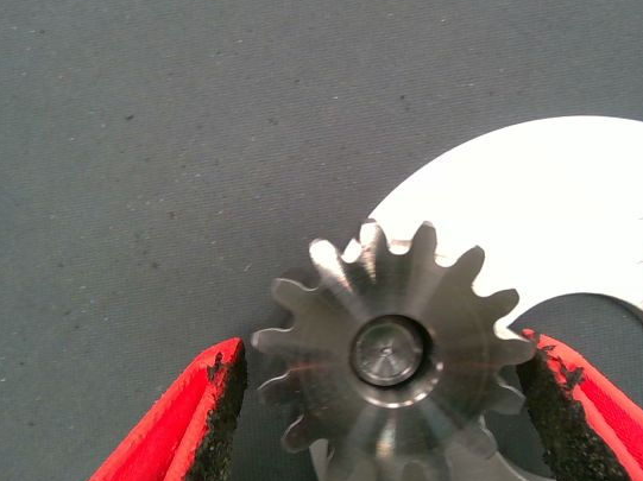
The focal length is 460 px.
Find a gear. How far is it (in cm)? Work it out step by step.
Location: (394, 352)
Opposite edges: (263, 398), (493, 325)
Apparent span = √((493 − 263)² + (398 − 325)²) = 241 px
True span ≈ 4.3 cm
Distance = focal length × true span ÷ apparent span = 460 × 4.3 ÷ 241 = 8.2 cm
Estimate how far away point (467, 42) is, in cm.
11.8
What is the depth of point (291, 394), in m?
0.080
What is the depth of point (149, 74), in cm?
11.8
